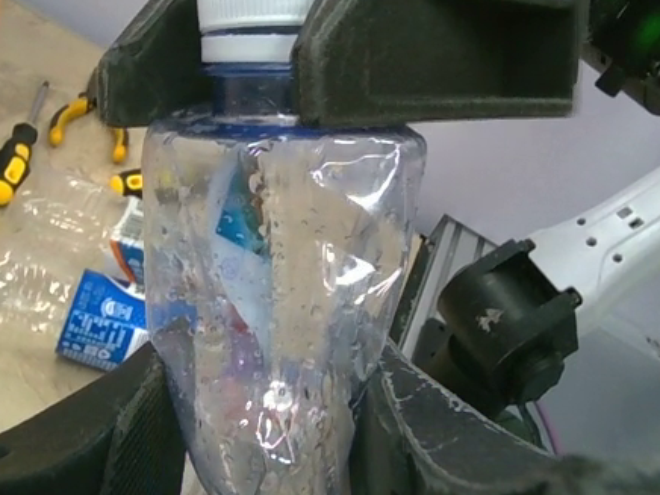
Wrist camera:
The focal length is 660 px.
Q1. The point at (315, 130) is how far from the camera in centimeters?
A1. 10.1cm.

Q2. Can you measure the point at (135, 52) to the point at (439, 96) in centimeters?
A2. 5.8cm.

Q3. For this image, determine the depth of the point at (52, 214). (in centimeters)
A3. 41.8cm.

